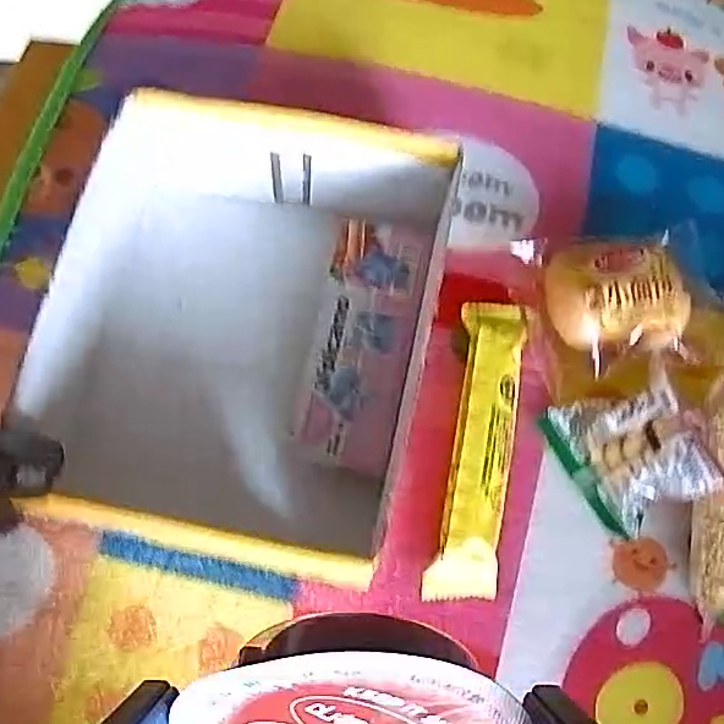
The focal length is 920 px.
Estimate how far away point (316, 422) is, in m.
0.407
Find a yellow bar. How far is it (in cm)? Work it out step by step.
Position in the image: (477, 443)
Edges: (457, 599), (494, 303)
Size in the image = sqrt((494 - 457)**2 + (599 - 303)**2) = 298 px
Actual size ~ 14.2 cm
Depth = focal length * actual size / size in the image = 920 * 14.2 / 298 = 43.8 cm
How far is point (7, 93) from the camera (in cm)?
48.3
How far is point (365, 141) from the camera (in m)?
0.392
